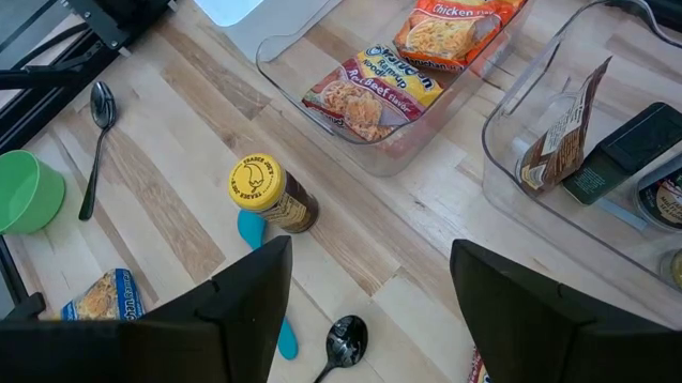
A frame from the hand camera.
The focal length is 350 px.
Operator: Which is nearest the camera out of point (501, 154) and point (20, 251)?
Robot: Point (501, 154)
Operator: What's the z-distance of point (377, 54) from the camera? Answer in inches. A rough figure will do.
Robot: 15 in
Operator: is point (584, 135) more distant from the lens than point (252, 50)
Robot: No
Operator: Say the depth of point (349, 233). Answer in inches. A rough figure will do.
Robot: 14 in
